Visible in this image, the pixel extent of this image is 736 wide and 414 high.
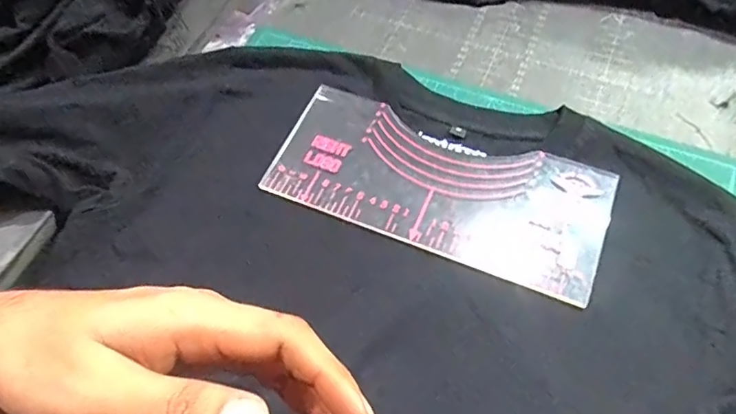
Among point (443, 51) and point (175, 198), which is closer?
point (175, 198)

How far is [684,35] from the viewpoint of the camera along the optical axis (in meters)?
0.504

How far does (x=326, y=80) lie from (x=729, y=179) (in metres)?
0.337

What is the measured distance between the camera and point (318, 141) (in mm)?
433

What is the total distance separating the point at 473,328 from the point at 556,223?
0.345 feet

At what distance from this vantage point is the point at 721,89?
0.466 meters

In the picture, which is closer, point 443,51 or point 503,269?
point 503,269

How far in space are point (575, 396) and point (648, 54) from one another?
335mm

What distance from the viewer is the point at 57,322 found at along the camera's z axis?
197 mm

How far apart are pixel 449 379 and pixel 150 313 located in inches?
8.19

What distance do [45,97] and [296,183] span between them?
25.0 cm

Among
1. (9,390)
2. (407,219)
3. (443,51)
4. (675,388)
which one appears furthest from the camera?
(443,51)

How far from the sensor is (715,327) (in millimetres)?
349

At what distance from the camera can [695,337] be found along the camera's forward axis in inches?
13.59

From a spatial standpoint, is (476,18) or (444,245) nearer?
(444,245)

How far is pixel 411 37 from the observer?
51.2cm

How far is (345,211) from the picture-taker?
39.9cm

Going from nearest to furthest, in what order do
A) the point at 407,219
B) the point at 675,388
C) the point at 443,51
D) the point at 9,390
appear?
1. the point at 9,390
2. the point at 675,388
3. the point at 407,219
4. the point at 443,51

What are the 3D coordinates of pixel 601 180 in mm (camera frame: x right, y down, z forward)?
(181, -21, 409)

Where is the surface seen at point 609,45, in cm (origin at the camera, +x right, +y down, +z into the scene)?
(22.8, -15.3, 49.9)

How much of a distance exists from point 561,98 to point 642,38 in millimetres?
116

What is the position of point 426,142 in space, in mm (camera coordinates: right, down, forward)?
(48, -54, 439)

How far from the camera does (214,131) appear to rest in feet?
1.471
